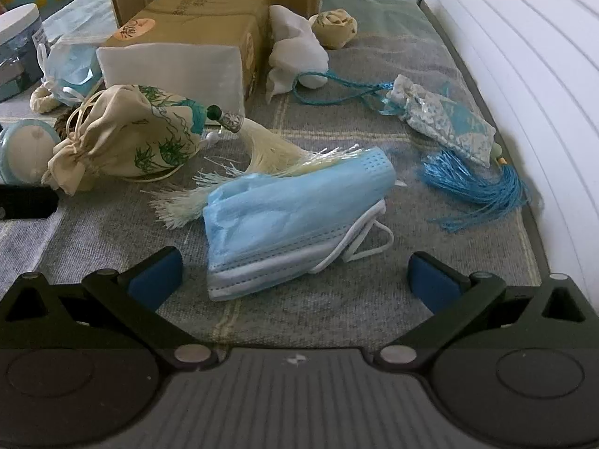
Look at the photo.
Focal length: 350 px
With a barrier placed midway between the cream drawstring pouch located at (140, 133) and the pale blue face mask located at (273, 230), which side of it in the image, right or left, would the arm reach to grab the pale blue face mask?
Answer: right
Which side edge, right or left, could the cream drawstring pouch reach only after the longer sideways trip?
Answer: right
